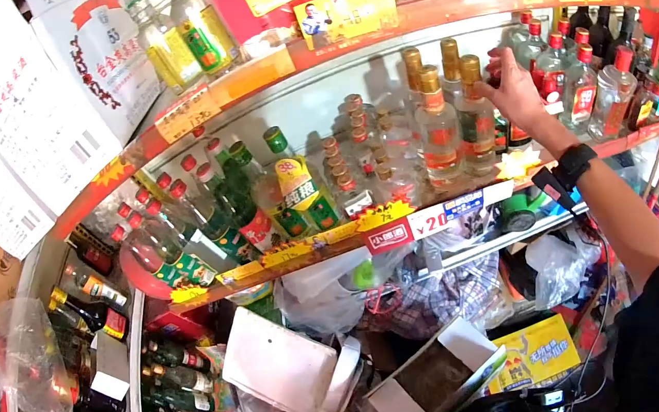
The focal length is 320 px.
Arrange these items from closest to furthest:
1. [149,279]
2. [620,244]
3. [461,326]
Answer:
[620,244], [461,326], [149,279]

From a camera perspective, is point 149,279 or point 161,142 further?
point 149,279

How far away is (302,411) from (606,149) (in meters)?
1.09

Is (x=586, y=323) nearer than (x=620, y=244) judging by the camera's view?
No

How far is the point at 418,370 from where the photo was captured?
29.95 inches

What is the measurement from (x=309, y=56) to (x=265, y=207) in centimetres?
30.4

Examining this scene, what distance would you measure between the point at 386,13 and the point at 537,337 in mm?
1400

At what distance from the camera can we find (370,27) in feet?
1.06

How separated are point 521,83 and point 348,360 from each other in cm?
72.5

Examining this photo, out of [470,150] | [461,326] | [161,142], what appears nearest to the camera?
[161,142]

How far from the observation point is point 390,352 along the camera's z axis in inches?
39.10

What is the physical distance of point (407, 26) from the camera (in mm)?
322

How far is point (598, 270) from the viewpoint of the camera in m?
0.86

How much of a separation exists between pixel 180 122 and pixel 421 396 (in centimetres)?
81.1

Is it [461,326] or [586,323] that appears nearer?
[461,326]

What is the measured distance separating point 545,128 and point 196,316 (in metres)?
1.28

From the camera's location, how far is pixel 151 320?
1040 mm

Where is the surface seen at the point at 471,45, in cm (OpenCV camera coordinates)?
(33.1, -41.7, 67.2)

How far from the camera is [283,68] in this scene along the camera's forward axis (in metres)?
0.35

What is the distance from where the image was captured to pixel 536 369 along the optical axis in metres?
1.00

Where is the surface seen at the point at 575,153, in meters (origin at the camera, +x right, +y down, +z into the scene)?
(0.292, -0.073, 0.298)

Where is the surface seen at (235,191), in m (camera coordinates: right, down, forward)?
(-0.181, -0.029, 0.590)

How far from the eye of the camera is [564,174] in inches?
12.59
